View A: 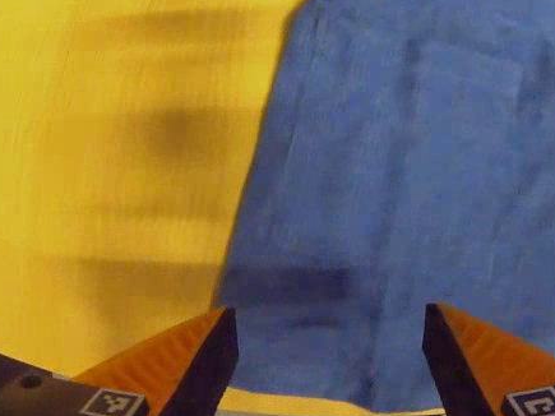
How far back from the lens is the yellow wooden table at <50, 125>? 21.9 centimeters
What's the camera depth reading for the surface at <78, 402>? 7.9 centimeters
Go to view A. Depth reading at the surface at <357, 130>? 19.5 centimeters
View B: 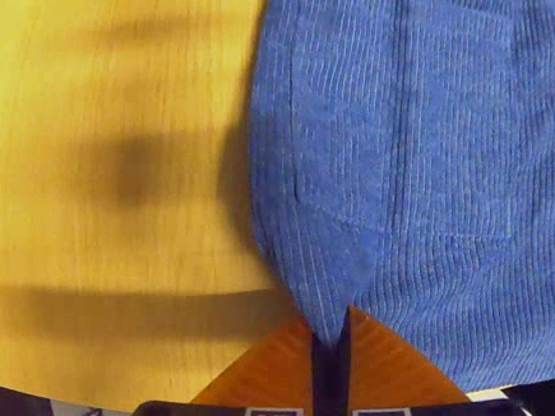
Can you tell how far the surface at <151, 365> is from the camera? 18.5 centimeters
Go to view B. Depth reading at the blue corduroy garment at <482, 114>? 16.4 centimeters
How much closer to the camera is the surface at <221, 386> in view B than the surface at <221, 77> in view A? 10.6 centimeters
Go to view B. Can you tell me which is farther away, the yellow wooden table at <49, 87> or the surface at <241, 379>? The yellow wooden table at <49, 87>
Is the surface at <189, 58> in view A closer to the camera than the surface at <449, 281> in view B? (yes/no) No
